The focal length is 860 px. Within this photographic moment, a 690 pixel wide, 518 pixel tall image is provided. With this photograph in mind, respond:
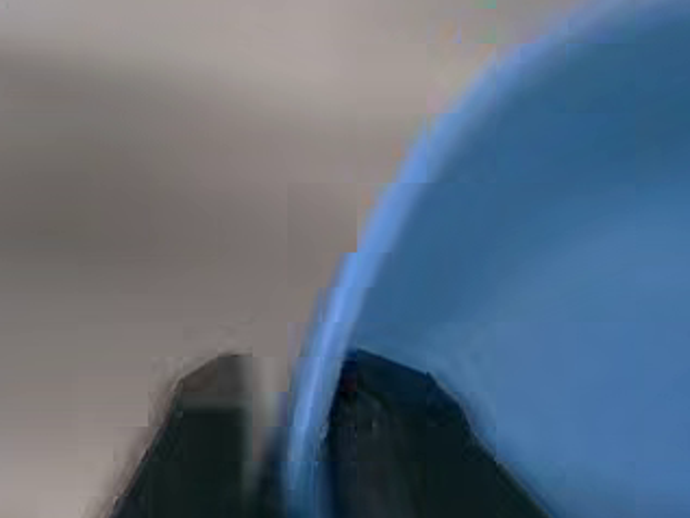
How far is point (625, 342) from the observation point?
129 mm

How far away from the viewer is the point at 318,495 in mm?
74

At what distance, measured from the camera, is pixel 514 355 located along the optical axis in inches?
4.79

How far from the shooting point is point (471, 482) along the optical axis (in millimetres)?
68

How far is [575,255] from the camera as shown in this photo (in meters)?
0.123

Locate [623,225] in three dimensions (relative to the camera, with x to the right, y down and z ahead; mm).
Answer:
(38, -5, 126)

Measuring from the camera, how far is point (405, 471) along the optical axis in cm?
6.9

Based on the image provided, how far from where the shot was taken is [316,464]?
74 mm

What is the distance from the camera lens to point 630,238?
127mm

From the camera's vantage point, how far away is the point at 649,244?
0.422ft
